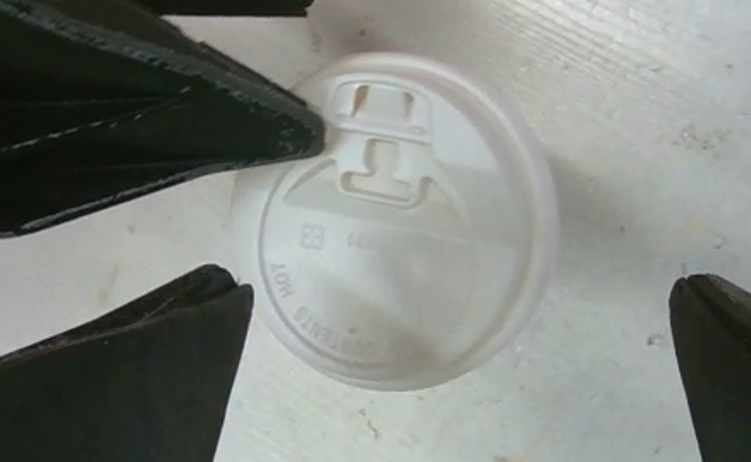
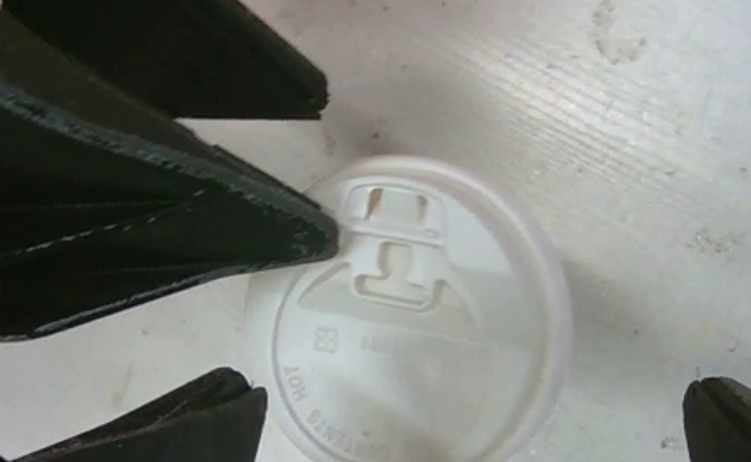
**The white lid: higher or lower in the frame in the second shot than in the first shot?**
lower

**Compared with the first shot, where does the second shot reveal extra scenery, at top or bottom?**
top

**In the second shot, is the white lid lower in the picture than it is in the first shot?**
yes

